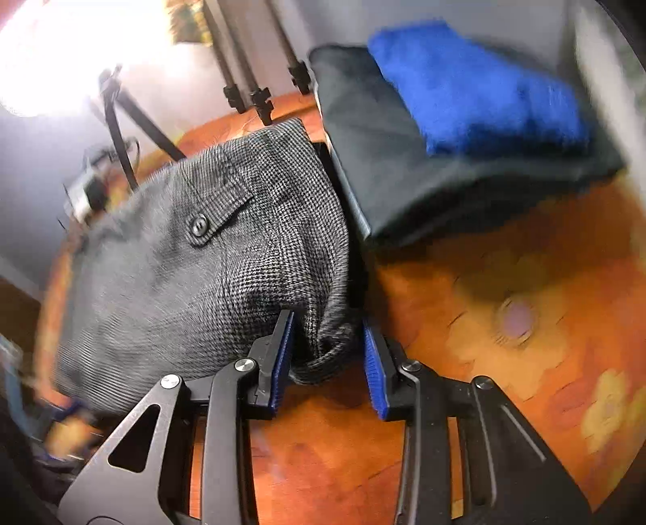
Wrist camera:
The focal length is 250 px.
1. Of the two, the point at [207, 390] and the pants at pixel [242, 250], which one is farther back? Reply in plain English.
Comparing how far the point at [207, 390] and the pants at pixel [242, 250] are from the camera, the farther is the pants at pixel [242, 250].
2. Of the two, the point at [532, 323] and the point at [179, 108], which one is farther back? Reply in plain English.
Comparing how far the point at [532, 323] and the point at [179, 108] are from the camera, the farther is the point at [179, 108].
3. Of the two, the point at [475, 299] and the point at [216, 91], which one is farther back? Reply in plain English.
Comparing how far the point at [475, 299] and the point at [216, 91] are from the camera, the farther is the point at [216, 91].
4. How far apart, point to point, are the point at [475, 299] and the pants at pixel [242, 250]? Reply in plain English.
A straight line from the point at [475, 299] to the pants at pixel [242, 250] would be 0.156 m long.
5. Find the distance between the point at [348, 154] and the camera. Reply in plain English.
The distance between the lens and the point at [348, 154] is 0.152 m.
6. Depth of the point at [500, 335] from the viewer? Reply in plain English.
From where the picture was taken, the point at [500, 335] is about 0.124 m away.
